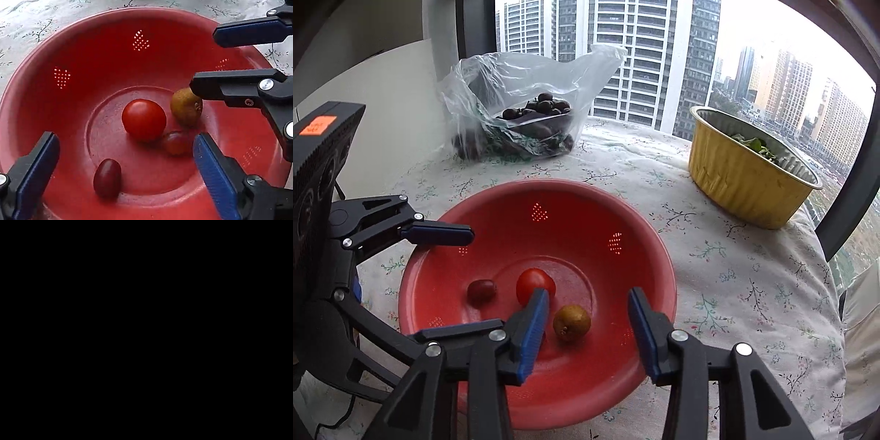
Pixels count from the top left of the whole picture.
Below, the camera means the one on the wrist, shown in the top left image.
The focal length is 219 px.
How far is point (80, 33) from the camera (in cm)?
18.3
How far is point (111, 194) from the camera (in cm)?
13.4
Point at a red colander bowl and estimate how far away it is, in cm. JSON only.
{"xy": [98, 49], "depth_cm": 19.4}
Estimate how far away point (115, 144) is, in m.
0.17
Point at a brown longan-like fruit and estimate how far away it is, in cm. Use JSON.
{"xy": [185, 106], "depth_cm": 16.1}
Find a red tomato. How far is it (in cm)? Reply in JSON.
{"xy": [144, 120], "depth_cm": 15.3}
